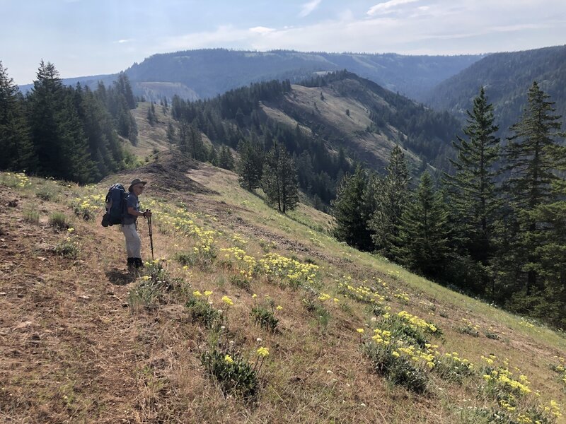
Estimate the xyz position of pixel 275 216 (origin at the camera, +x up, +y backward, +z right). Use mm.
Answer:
(-464, -32781, -750)

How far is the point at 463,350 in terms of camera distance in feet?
30.5

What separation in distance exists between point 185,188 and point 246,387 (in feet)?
94.7

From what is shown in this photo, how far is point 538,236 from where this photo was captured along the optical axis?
24359mm

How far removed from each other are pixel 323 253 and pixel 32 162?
32.5m

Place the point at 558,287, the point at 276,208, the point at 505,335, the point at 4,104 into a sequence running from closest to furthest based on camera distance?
the point at 505,335, the point at 558,287, the point at 4,104, the point at 276,208

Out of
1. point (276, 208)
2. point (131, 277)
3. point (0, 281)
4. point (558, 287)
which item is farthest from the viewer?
point (276, 208)

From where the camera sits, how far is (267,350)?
493 cm

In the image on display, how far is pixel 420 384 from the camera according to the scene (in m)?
5.78

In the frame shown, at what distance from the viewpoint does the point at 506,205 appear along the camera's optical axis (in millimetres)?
30969

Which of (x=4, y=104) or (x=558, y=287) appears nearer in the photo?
(x=558, y=287)

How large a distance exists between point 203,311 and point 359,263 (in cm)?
1520

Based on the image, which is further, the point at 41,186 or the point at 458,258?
the point at 458,258

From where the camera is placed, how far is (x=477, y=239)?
31.4 m

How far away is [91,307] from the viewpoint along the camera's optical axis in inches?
229

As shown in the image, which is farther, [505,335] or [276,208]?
[276,208]

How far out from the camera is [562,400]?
25.8 ft

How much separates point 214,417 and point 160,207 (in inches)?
650

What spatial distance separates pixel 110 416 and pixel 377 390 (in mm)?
3981

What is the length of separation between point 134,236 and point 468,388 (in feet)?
25.8

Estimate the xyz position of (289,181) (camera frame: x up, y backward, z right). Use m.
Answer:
(4.54, -49.09, 0.91)

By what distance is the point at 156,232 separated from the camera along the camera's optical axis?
12.1 metres

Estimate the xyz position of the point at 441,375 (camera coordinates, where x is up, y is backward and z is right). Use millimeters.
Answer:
(-3317, -6578, 3202)
